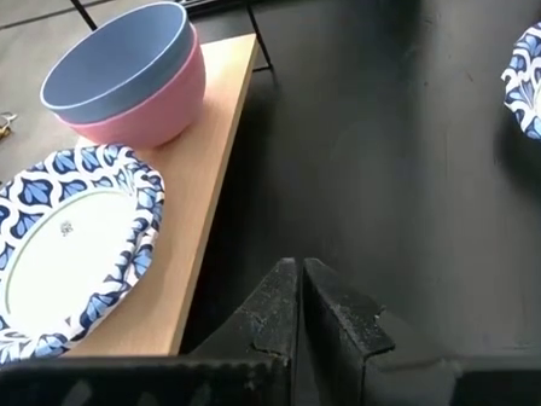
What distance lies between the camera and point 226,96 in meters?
0.402

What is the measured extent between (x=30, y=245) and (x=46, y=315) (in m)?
0.072

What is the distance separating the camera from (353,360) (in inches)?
2.47

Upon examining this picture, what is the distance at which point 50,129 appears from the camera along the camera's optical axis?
7.646ft

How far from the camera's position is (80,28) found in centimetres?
307.7

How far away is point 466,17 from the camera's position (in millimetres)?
420

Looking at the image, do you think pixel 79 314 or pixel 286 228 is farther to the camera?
pixel 286 228

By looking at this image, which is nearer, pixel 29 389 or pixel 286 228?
pixel 29 389

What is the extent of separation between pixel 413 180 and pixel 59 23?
149.75 inches

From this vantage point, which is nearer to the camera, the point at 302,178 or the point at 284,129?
the point at 302,178

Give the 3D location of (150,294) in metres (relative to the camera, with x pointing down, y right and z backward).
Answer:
(0.069, -0.091, -0.294)

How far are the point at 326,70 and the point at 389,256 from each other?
0.241 metres

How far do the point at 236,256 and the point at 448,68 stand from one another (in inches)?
10.90

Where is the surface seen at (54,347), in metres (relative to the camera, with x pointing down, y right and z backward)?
(0.088, -0.131, -0.232)

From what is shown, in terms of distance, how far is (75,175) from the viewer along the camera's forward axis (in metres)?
0.343

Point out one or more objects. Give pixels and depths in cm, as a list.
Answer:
- blue bowl (117,59): 40.2 cm
- pink bowl (150,106): 31.6 cm

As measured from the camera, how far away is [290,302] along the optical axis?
0.077m

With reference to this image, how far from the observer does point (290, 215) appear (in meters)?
0.350
